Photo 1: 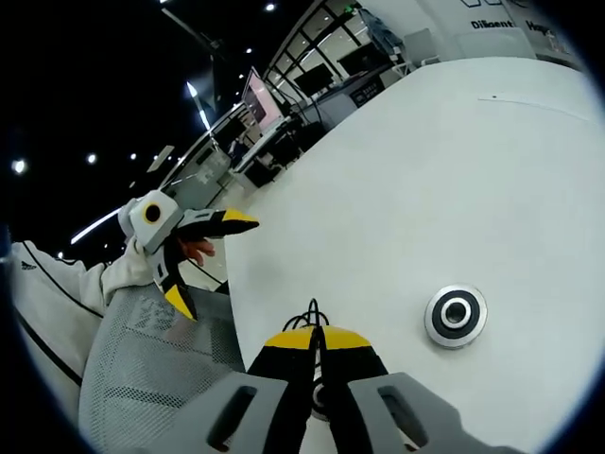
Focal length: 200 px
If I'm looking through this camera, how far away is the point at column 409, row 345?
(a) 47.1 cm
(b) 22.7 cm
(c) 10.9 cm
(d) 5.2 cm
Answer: c
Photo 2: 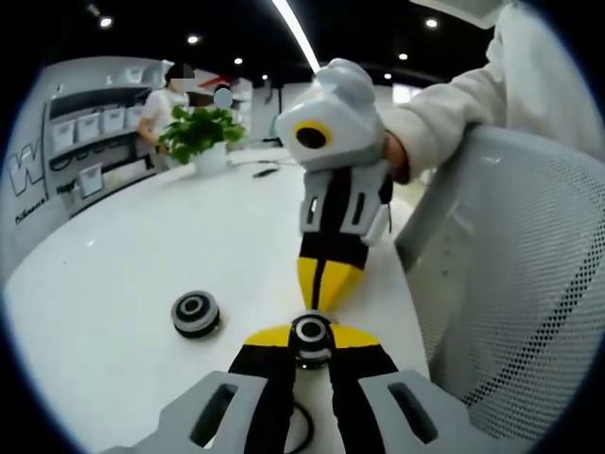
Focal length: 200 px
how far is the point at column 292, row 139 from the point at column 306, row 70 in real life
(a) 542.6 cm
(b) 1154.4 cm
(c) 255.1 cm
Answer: a
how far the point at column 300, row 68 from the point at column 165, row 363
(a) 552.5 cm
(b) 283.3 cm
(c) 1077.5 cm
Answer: a
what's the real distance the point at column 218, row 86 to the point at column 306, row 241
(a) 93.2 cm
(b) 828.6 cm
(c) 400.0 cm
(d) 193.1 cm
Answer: c
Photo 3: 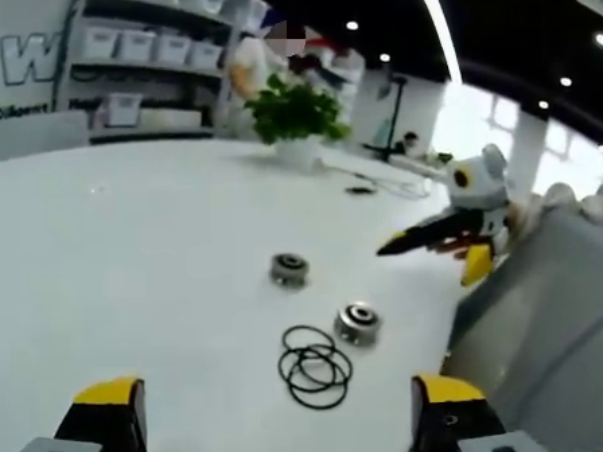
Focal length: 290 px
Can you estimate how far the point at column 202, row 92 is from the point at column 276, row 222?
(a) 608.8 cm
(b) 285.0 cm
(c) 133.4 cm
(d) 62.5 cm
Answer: b
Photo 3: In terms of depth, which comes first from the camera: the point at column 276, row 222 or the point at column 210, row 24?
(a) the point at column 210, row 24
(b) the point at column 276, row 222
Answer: b
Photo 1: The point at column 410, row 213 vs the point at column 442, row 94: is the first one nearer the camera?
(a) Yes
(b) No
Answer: a
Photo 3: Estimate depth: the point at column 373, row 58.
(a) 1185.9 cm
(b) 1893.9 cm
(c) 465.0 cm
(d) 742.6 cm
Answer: c
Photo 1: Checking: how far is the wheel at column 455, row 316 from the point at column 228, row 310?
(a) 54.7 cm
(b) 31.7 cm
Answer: b
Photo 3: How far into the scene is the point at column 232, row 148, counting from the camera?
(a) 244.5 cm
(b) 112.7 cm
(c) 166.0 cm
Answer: b
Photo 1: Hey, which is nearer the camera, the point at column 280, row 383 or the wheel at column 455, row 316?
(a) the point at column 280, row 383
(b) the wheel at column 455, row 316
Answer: a
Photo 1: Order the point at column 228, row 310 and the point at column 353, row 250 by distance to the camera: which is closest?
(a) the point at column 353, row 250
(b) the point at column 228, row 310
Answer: a
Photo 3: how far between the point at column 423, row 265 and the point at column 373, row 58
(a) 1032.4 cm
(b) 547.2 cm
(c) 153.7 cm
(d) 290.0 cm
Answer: b
